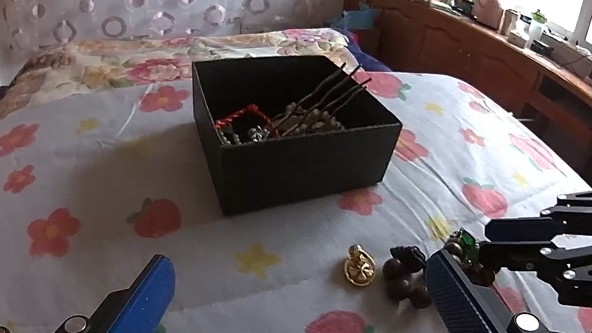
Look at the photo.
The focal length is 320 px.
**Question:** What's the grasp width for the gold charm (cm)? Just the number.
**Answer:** 2.0

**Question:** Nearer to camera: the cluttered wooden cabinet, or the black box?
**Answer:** black box

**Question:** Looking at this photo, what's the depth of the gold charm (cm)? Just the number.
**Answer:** 18.0

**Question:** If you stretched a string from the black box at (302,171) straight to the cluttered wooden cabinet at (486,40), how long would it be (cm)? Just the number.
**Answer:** 145.3

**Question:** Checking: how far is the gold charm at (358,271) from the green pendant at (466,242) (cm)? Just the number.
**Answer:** 7.4

